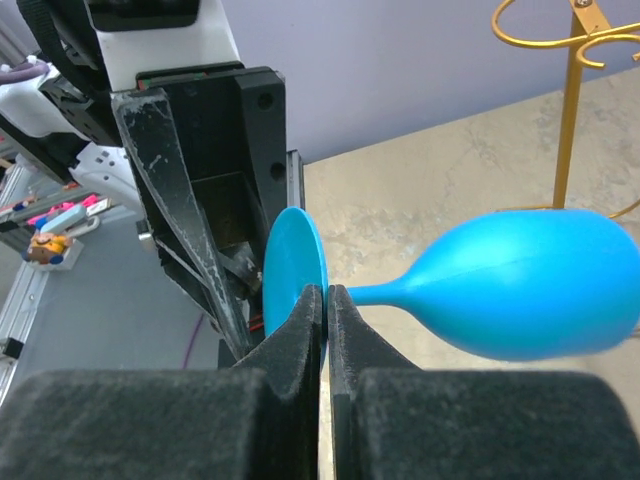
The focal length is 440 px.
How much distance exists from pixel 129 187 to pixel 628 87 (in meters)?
0.712

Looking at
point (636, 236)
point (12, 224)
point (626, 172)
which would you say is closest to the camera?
point (636, 236)

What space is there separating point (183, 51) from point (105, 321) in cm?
62.1

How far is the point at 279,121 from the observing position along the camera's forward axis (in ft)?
0.668

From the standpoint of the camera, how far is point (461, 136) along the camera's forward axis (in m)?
0.689

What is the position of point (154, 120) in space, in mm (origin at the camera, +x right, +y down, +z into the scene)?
(-68, -49, 180)

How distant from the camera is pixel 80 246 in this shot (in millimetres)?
828

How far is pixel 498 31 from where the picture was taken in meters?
0.276

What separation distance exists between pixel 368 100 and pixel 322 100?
0.076 m

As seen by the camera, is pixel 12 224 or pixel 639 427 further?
pixel 12 224

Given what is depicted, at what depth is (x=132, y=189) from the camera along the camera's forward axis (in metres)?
0.503

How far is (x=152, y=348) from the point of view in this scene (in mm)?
636

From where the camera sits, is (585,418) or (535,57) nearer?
(585,418)

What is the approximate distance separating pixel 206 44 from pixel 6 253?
270.1 cm

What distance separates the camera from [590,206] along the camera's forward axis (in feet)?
1.784

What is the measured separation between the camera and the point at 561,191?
38.5cm

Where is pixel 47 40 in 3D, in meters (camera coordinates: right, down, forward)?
(-0.149, -0.109, 0.240)

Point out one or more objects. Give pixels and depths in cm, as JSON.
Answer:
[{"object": "rack", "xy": [567, 120], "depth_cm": 32.6}]
